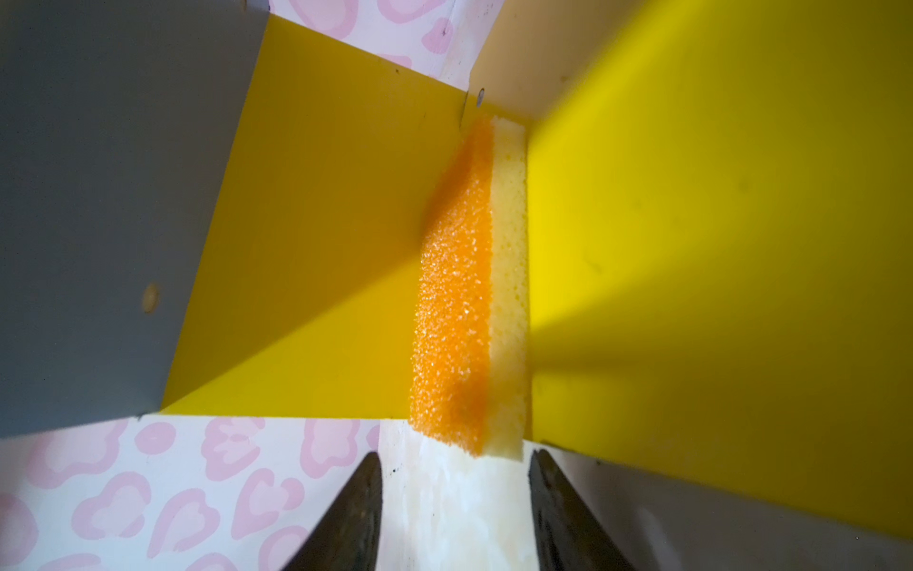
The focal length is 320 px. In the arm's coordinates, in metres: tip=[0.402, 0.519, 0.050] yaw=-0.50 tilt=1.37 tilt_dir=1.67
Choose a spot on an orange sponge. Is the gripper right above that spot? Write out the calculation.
Orange sponge: at (471, 381)
Where the gripper would land: (470, 469)
Gap right in the picture ≈ 0.005 m
Gap up in the picture ≈ 0.023 m
Picture right, in the arm's axes = (cos(yaw), sin(yaw)) = (cos(-0.50), sin(-0.50)) = (0.878, -0.479)
Picture up, in the arm's axes = (-sin(yaw), cos(yaw)) = (0.479, 0.878)
Move = gap right × picture right + gap up × picture up = 0.005 × (0.878, -0.479) + 0.023 × (0.479, 0.878) = (0.015, 0.018) m
New position = tip + move = (0.402, 0.519) + (0.015, 0.018) = (0.417, 0.537) m
Length of the move = √(0.015² + 0.018²) = 0.023 m
Lined up (within 0.02 m)? 0.023 ≥ 0.02, so no
